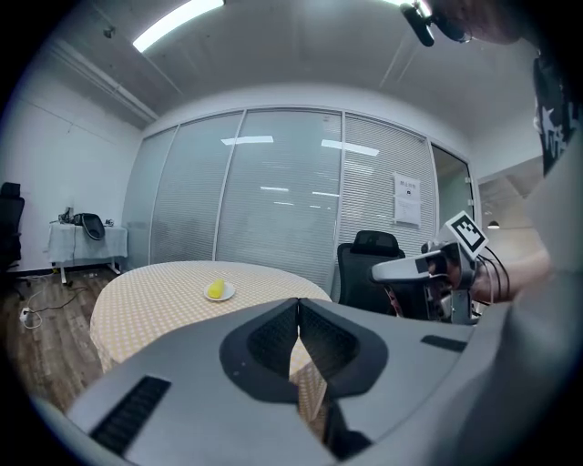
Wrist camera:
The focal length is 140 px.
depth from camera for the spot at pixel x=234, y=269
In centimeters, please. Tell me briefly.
About 82.8 cm from the camera.
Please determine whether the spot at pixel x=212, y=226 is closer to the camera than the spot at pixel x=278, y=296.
No
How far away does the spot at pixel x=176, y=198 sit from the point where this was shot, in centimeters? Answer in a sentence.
It's about 125.8 cm away.
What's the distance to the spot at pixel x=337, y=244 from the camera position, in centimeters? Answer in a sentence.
Its depth is about 110.0 cm.
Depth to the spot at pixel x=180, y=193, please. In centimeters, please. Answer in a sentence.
It's about 125.4 cm away.
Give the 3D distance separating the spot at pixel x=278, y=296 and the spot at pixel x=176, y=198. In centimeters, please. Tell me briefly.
Straight line: 158.5 cm.
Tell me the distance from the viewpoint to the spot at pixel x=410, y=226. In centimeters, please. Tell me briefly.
Approximately 106.2 cm.
